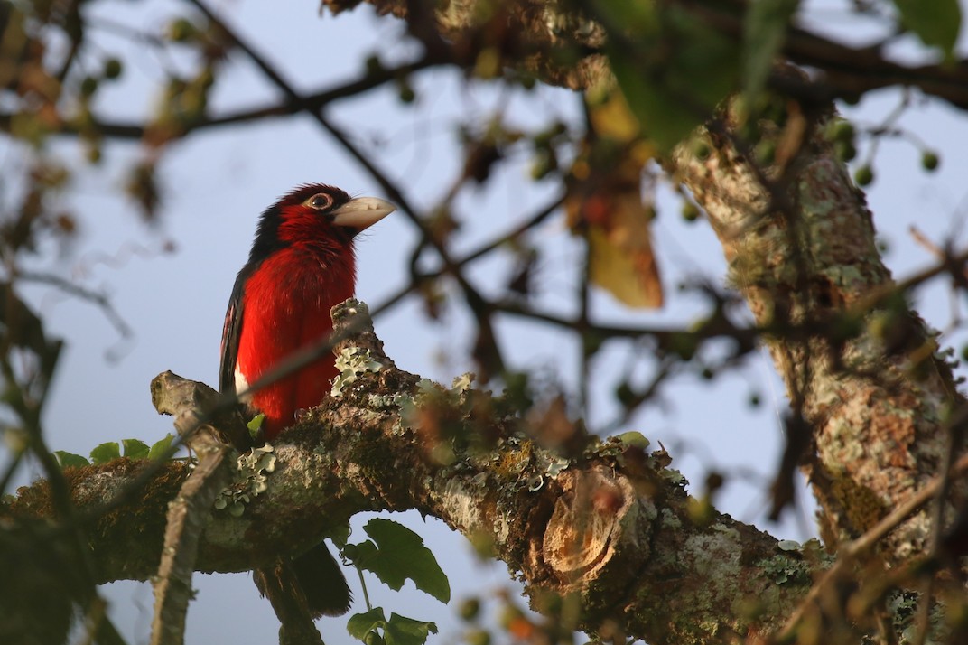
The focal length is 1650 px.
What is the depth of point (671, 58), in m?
0.45
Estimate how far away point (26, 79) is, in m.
0.46
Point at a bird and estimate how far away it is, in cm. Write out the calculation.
Position in the image: (294, 324)
Edges: (297, 188), (311, 613)
Span in the image = √((311 − 297)² + (613 − 188)²) = 425 px
Actual span ≈ 25.3 cm
Distance = focal length × actual span / span in the image = 1650 × 25.3 / 425 = 98.2 cm
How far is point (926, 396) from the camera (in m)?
0.58
